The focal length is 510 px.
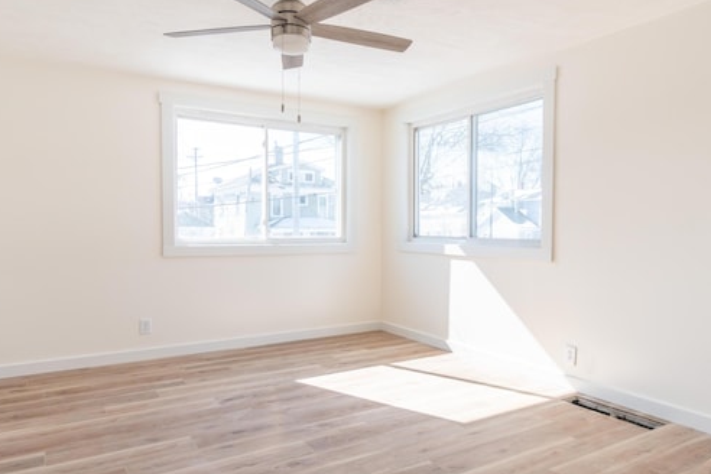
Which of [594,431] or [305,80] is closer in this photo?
[594,431]

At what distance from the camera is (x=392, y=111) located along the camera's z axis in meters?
5.20

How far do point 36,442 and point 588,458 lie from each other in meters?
2.76

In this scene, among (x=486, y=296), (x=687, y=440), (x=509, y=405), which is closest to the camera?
(x=687, y=440)

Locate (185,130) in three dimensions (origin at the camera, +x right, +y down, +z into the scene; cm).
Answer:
(-150, -94, 450)

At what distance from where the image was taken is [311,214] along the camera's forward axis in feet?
16.9

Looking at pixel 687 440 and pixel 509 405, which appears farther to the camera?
pixel 509 405

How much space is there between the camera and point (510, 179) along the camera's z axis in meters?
3.98

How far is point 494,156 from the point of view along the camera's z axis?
13.6 ft

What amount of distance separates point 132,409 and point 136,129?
87.1 inches

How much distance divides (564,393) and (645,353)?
1.97 feet

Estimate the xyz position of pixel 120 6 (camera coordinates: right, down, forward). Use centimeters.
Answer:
(-129, -127, 278)

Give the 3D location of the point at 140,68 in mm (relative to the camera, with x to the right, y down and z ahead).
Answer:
(-1668, -1314, 3943)

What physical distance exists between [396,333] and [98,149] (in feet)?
10.4

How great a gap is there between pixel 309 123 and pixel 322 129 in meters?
0.17

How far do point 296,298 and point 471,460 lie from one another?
9.11ft

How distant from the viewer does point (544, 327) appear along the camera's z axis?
3.64 meters

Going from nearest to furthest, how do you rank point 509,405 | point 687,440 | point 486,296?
point 687,440
point 509,405
point 486,296

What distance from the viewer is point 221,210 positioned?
15.4ft

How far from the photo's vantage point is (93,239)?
4.05 meters

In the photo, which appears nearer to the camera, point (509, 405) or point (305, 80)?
point (509, 405)

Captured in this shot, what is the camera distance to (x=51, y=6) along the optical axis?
2792 millimetres

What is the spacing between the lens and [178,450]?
2.61m
